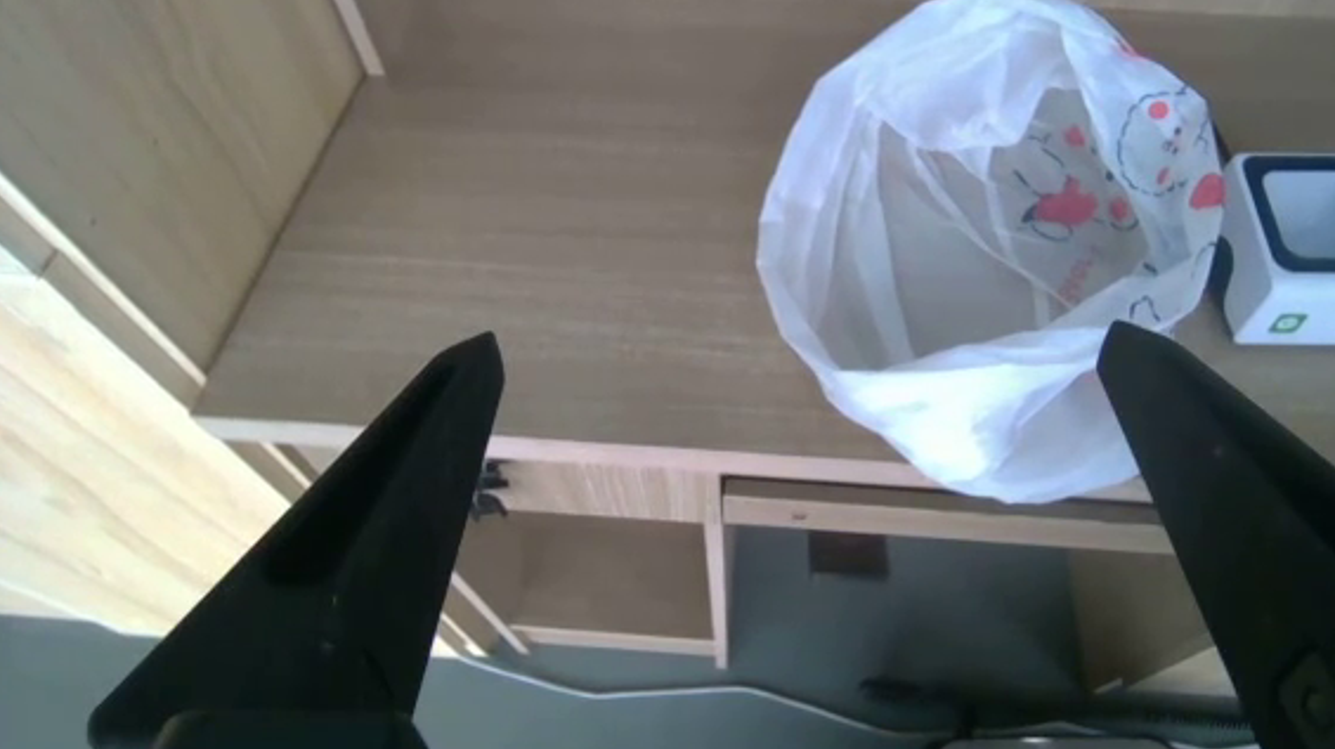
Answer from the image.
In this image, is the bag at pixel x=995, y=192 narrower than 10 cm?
No.
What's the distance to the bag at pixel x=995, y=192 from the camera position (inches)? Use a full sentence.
From where the picture was taken, the bag at pixel x=995, y=192 is about 21.7 in away.
